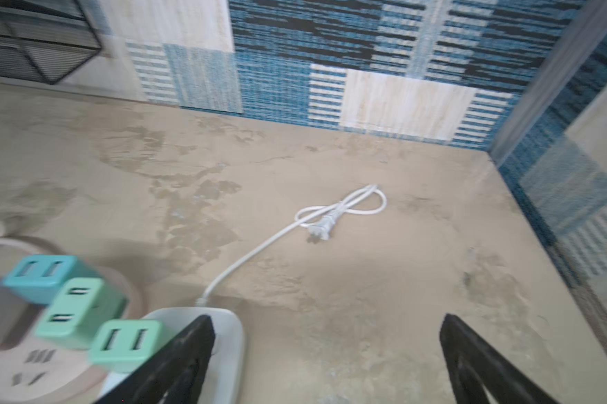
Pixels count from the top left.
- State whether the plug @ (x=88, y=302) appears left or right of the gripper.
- Left
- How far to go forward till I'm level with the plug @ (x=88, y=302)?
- 63 mm
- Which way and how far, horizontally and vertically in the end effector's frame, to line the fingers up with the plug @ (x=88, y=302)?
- 176 mm to the left, 55 mm down
